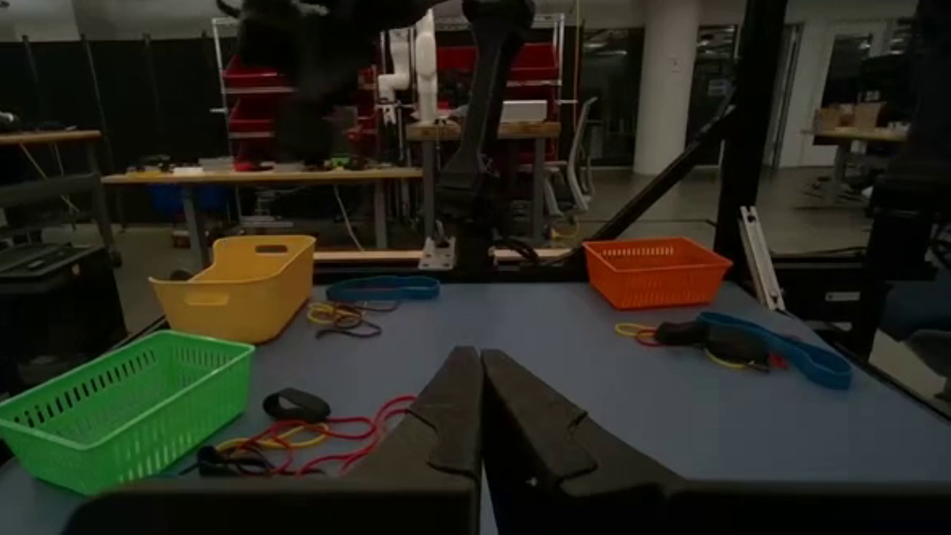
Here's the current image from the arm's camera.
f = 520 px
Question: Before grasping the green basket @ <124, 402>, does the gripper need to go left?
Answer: yep

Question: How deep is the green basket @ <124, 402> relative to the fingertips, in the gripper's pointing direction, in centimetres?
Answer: approximately 28.3 centimetres

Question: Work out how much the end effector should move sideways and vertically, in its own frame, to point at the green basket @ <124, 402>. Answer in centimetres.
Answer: 27.8 centimetres to the left; 18.9 centimetres down

